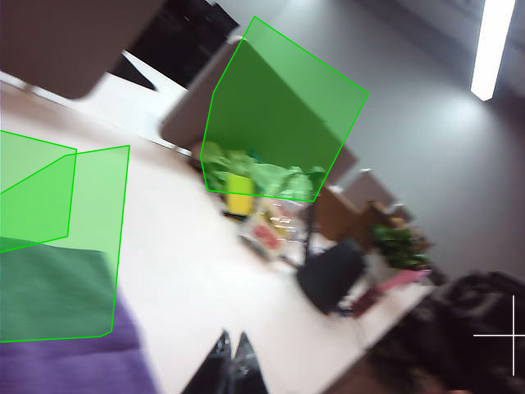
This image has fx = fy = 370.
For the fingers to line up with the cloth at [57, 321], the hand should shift 20.3 cm to the left.
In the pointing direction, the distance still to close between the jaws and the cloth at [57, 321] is 20.0 cm.
